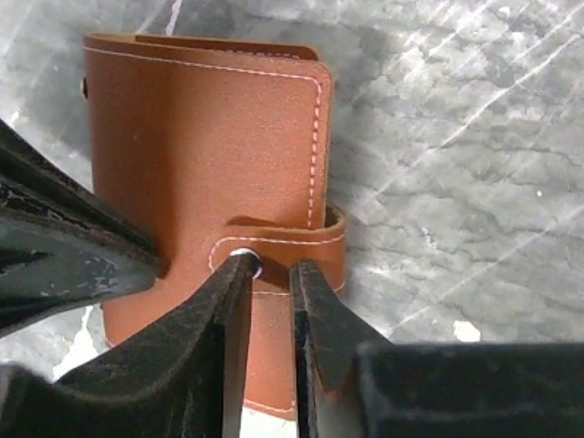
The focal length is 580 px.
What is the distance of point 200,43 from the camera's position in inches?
6.09

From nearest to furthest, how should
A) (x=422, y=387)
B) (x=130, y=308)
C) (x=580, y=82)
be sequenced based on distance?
(x=422, y=387)
(x=580, y=82)
(x=130, y=308)

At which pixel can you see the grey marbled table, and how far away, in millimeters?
(516,70), 138 millimeters

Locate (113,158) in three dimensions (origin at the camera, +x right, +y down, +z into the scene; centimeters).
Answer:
(-5.2, -1.8, 16.7)

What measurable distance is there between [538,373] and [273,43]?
13.7 centimetres

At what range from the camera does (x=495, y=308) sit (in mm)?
159

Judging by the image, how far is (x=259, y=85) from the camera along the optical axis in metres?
0.139

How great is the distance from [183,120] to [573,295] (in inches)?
4.43

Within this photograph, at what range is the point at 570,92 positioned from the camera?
0.135 meters

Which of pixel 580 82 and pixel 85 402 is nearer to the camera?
pixel 85 402

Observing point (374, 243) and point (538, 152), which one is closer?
point (538, 152)

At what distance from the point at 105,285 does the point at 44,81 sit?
78mm

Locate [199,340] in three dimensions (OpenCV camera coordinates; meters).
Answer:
(-0.014, 0.019, 0.090)

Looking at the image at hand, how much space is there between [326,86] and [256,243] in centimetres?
4.6

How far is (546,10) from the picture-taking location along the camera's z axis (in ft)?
0.430

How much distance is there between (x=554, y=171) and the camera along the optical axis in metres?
0.142

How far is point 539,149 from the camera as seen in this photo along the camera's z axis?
0.142 metres

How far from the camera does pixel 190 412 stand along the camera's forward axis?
72 mm
